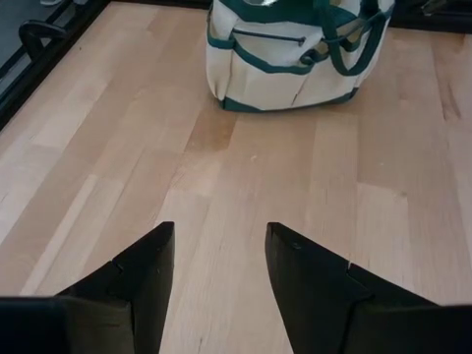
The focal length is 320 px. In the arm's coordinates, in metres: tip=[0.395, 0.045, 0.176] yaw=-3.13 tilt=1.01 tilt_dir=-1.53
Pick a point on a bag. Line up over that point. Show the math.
Bag: pixel (292, 48)
Where the gripper would land: (213, 344)
Offset right in the image ≈ 0.087 m
Offset up in the image ≈ 0.238 m
Image right, in the arm's axes = (cos(yaw), sin(yaw)) = (cos(-3.13), sin(-3.13)) = (-1.000, -0.012)
Image up, in the arm's axes = (-sin(yaw), cos(yaw)) = (0.012, -1.000)
Move = offset right × image right + offset up × image up = 0.087 × (-1.000, -0.012) + 0.238 × (0.012, -1.000) = (-0.084, -0.239) m
New position = tip + move = (0.395, 0.045) + (-0.084, -0.239) = (0.311, -0.194) m
Distance to move = √((-0.084)² + (-0.239)²) = 0.253 m
Already lined up (within 0.02 m)? 0.253 ≥ 0.02, so no
